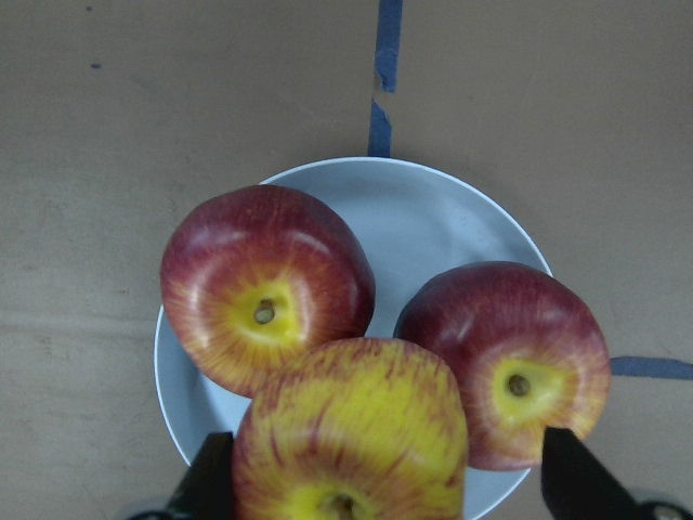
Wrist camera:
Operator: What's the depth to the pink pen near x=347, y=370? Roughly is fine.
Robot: The camera can't see the pink pen from here.
Operator: Estimate the distance from the camera to the point at x=165, y=243. Roughly is fine.
Robot: Looks like 0.23 meters.
Operator: Let me know the depth of the point at x=507, y=171. Roughly is fine.
Robot: Approximately 0.23 meters.
